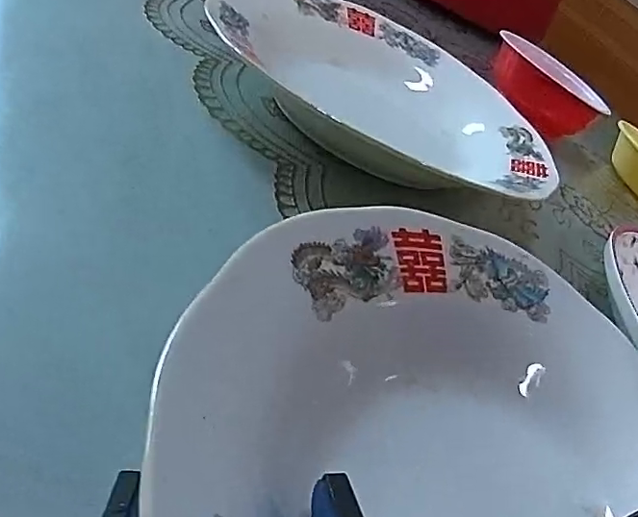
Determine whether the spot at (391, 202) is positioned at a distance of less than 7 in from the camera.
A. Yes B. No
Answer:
B. No
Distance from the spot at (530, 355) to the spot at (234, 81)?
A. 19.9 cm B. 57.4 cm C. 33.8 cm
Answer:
A. 19.9 cm
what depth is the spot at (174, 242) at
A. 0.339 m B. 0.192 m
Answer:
B. 0.192 m
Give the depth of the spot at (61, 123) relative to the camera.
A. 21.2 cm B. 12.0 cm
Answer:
A. 21.2 cm
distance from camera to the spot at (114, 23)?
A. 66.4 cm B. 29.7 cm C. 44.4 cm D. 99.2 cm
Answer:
B. 29.7 cm
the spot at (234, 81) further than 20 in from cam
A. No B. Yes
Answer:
A. No
